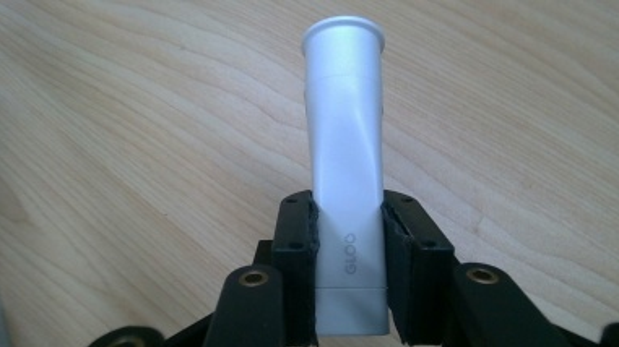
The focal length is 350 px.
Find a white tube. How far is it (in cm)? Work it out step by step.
Location: (343, 39)
Endpoints: (315, 176), (381, 175)
Span in pixels = sqrt((381 - 315)^2 + (176 - 175)^2) = 66 px
Real span: about 1.8 cm
Distance from the camera = focal length * real span / span in pixels = 350 * 1.8 / 66 = 9.5 cm
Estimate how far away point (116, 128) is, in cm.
17.3
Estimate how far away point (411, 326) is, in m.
0.078
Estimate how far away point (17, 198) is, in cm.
16.0
